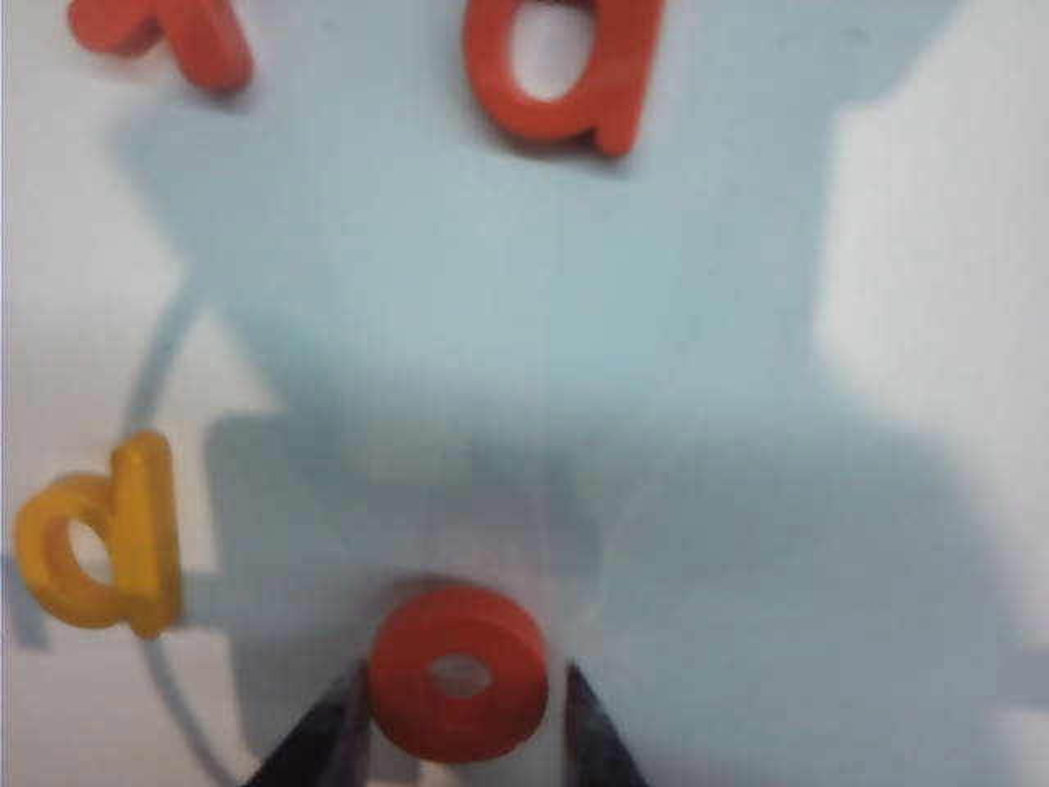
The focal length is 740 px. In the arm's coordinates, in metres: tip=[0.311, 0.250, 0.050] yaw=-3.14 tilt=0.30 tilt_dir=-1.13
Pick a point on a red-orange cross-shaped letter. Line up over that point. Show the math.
Red-orange cross-shaped letter: at (202, 28)
Spot straight below the gripper: (470, 664)
Offset right in the picture ≈ -0.032 m
Offset up in the picture ≈ 0.078 m
Picture right, in the arm's axes = (cos(yaw), sin(yaw)) = (cos(-3.14), sin(-3.14)) = (-1.000, -0.002)
Picture up, in the arm's axes = (-sin(yaw), cos(yaw)) = (0.002, -1.000)
Move = offset right × picture right + offset up × picture up = -0.032 × (-1.000, -0.002) + 0.078 × (0.002, -1.000) = (0.032, -0.078) m
Goal = tip + move = (0.311, 0.250) + (0.032, -0.078) = (0.343, 0.172) m
Length of the move = √(0.032² + (-0.078)²) = 0.084 m
Lined up already (within 0.02 m)? 0.084 ≥ 0.02, so no
